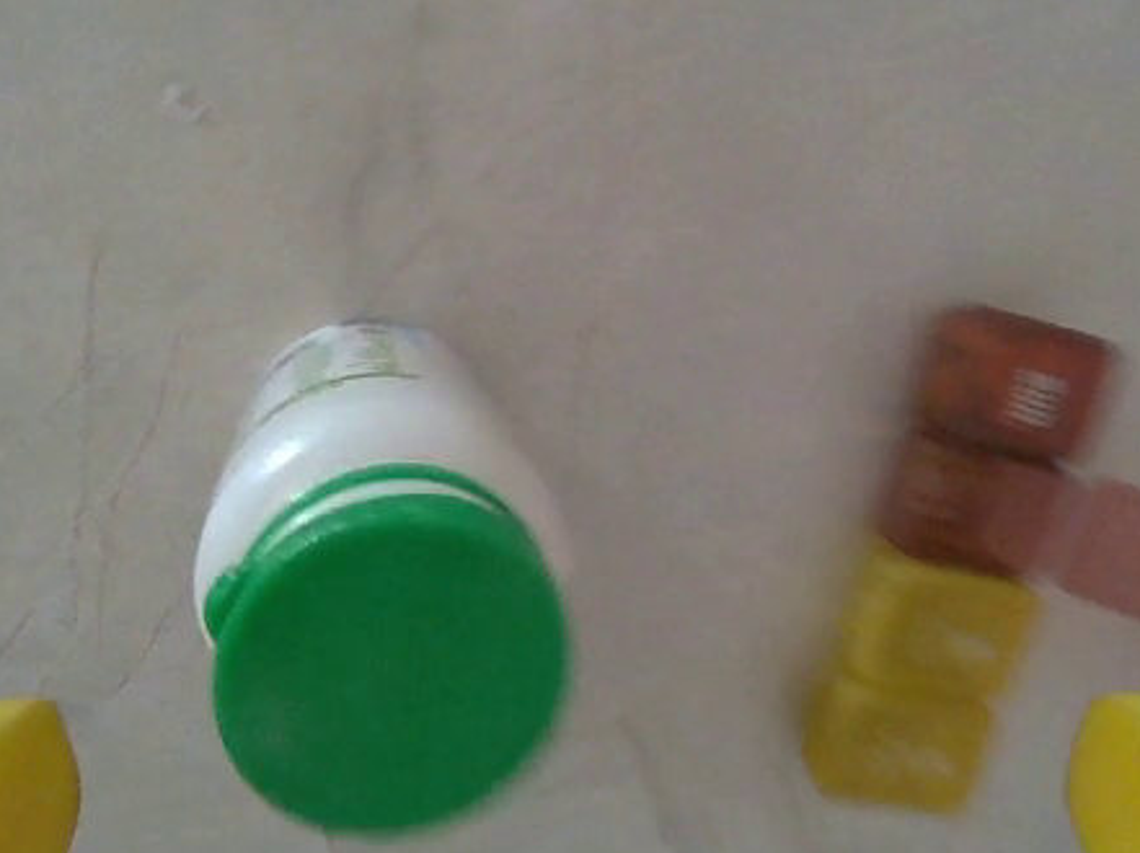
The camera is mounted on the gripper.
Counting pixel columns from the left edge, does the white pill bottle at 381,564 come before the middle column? yes
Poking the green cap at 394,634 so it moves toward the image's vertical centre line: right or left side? left
